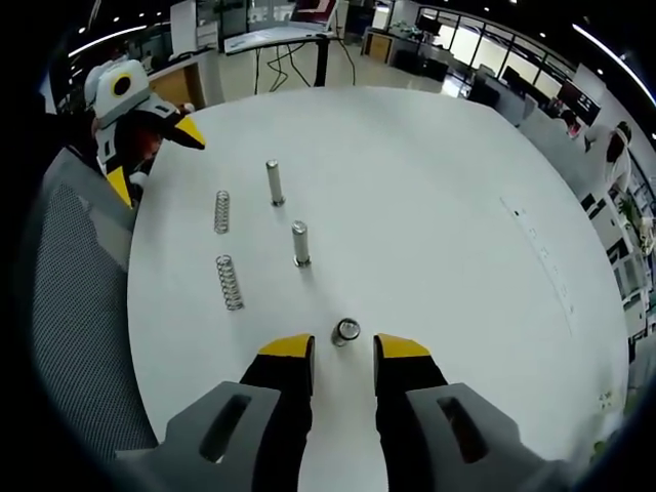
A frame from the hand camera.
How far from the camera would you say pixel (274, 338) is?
16.7 cm from the camera.
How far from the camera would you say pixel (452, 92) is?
292.3 cm from the camera.
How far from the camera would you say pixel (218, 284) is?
18.7 cm from the camera.
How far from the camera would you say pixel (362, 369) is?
16.0 cm from the camera.
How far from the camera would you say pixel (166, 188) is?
24.7 cm from the camera.
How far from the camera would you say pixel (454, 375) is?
15.6 cm from the camera.
